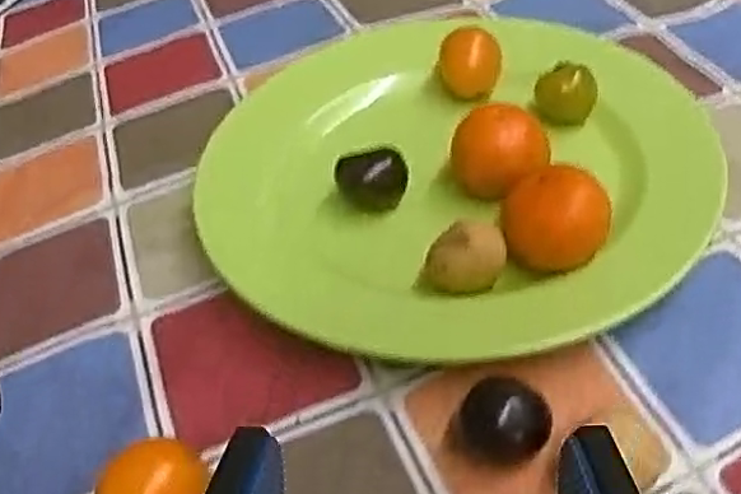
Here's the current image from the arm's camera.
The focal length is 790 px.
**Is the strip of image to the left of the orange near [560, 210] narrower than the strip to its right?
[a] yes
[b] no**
[b]

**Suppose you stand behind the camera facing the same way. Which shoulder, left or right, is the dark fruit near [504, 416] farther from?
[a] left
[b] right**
[a]

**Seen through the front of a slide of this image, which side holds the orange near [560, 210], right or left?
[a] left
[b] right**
[b]

